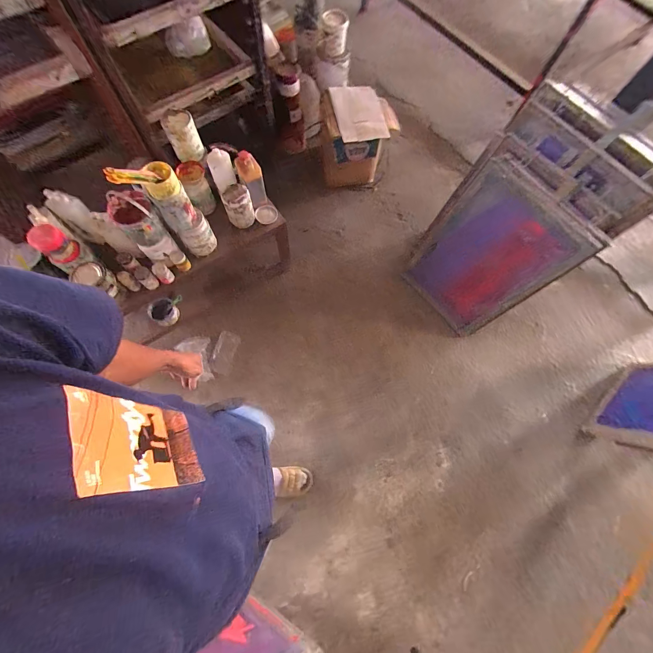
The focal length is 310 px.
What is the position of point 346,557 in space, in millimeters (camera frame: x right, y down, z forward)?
(77, 910, 1201)

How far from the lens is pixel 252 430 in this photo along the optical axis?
1.849 ft

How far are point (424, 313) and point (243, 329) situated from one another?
90.3cm

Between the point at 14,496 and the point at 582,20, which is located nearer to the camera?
the point at 14,496

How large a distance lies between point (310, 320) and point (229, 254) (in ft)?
1.59

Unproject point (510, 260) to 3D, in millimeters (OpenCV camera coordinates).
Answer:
(727, -259, 1205)

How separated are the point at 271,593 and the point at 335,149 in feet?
6.48

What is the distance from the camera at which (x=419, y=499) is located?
1275 mm

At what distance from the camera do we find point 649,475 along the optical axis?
1268mm

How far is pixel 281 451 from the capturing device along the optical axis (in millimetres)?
1300

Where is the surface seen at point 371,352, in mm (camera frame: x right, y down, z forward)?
(223, 126, 1499)

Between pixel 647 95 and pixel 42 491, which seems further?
pixel 647 95

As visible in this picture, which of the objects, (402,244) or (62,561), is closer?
(62,561)

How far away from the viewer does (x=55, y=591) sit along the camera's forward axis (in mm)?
171

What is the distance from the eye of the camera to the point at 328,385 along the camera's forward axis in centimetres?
141.7

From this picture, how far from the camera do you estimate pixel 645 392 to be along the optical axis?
1309 mm

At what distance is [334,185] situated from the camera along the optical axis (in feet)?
5.83

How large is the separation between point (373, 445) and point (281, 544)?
52.0 centimetres

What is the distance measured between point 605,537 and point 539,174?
1.43m

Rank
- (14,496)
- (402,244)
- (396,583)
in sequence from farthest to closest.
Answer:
(402,244), (396,583), (14,496)

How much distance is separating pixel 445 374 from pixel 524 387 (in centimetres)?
37.0

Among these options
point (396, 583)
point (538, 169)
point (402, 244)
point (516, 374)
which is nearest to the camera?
point (538, 169)

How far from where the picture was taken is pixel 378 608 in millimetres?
1156
